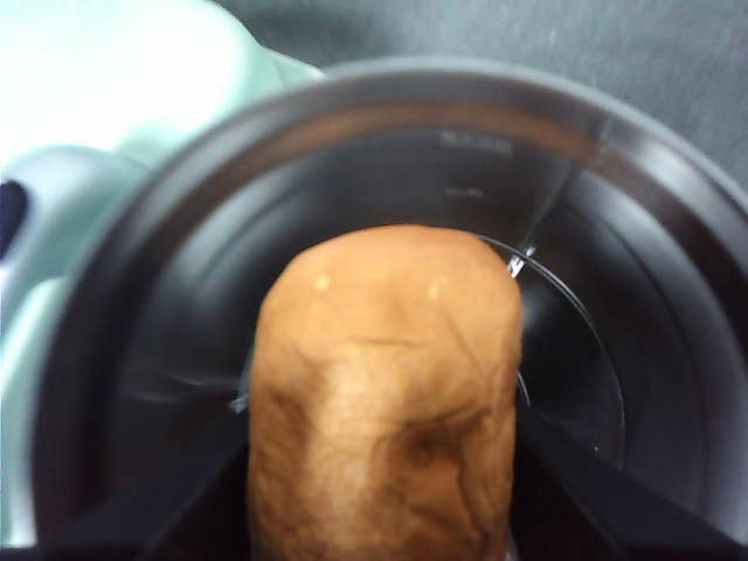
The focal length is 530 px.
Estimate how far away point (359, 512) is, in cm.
7.0
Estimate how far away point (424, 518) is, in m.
0.072
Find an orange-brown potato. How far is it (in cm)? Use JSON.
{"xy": [386, 399], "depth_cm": 7.3}
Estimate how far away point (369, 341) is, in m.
0.075
